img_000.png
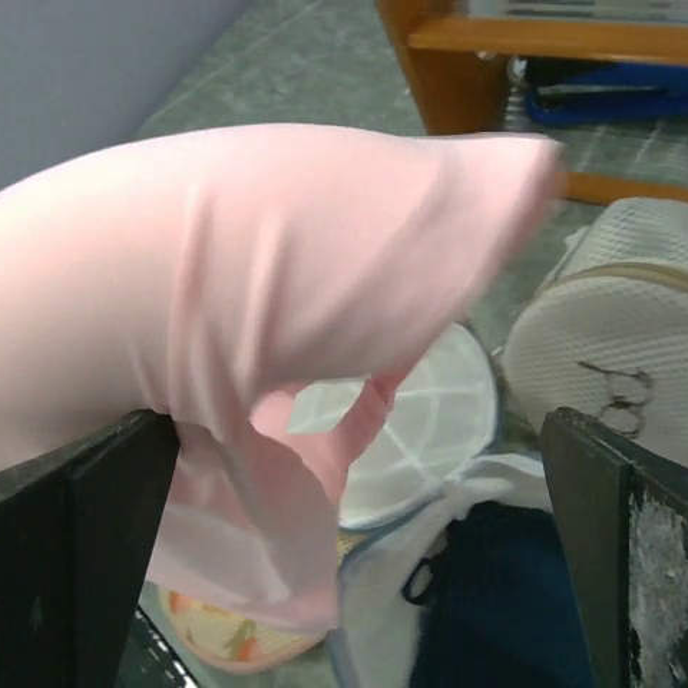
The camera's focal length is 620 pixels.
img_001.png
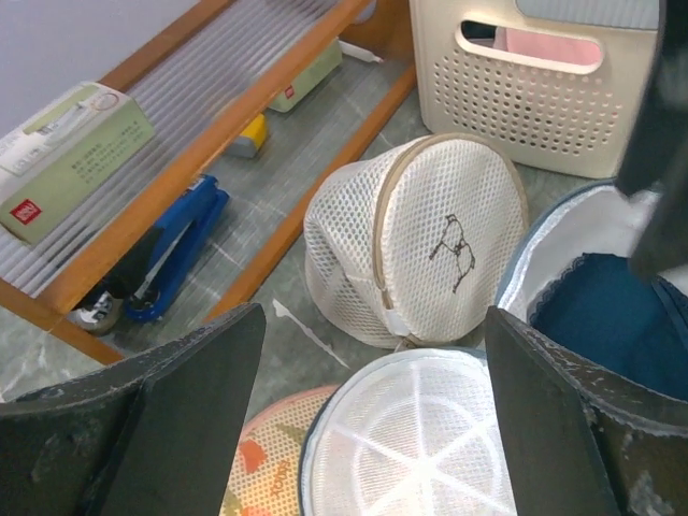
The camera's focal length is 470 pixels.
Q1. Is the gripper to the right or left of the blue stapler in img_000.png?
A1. left

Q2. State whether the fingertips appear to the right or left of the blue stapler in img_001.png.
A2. right

